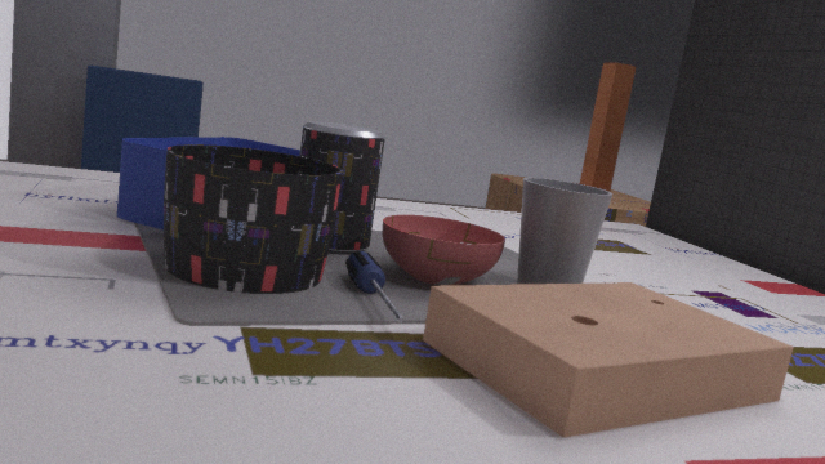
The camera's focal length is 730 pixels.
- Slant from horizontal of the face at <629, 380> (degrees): 90
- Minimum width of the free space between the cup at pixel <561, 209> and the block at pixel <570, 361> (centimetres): 4
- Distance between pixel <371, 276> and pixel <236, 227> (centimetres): 11
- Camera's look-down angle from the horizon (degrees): 11
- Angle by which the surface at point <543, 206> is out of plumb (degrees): 7
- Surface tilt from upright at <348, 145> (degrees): 0
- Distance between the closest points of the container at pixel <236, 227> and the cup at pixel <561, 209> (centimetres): 15
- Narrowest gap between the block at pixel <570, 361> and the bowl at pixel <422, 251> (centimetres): 7
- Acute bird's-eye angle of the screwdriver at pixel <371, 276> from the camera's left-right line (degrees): 74
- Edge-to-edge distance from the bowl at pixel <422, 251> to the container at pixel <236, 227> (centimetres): 5
